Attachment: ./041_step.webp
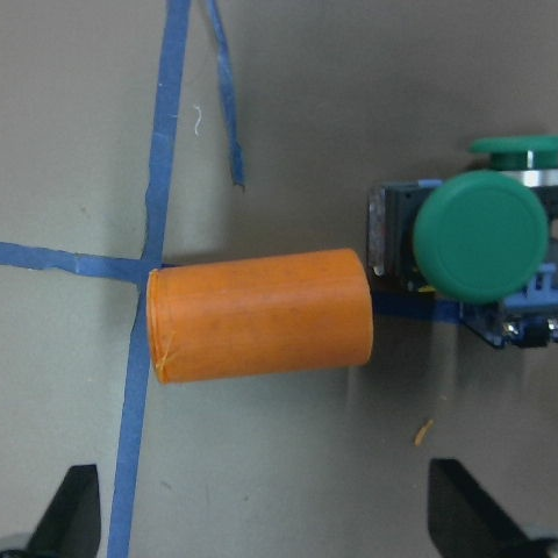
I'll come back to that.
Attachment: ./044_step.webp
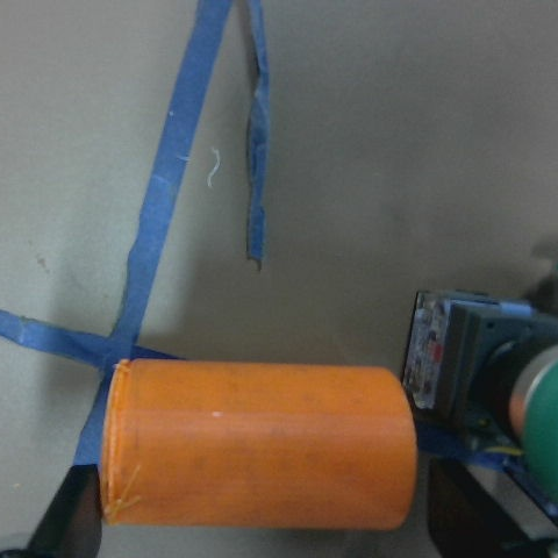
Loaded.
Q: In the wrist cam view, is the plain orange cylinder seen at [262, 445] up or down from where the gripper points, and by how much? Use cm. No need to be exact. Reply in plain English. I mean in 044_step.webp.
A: To bring the jaws onto the plain orange cylinder seen at [262, 445] vertically in the wrist view, the gripper should travel 2 centimetres up.
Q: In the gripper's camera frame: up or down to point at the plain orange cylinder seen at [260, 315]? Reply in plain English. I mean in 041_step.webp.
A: In the gripper's camera frame, the direction toward the plain orange cylinder seen at [260, 315] is up.
